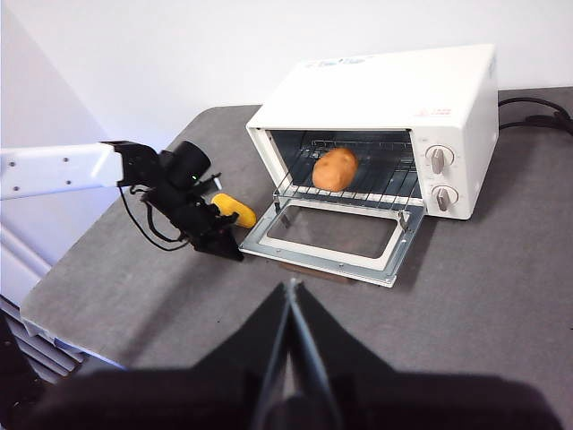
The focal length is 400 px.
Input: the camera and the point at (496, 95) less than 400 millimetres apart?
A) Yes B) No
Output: B)
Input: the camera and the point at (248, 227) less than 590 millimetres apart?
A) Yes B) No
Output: B)
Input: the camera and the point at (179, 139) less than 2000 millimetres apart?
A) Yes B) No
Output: A)
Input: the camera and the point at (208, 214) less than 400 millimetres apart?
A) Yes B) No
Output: B)
